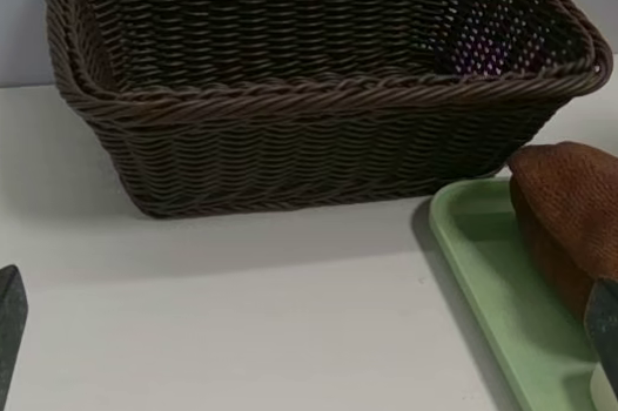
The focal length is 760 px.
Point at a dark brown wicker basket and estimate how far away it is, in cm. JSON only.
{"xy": [318, 55], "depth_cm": 54.7}
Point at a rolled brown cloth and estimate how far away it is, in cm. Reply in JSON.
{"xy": [612, 231], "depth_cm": 36.3}
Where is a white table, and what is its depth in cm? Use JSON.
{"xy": [200, 385], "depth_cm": 37.0}
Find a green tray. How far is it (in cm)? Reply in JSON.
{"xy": [517, 350], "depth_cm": 38.6}
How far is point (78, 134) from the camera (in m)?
0.510
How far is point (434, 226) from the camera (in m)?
0.436
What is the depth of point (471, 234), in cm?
44.5
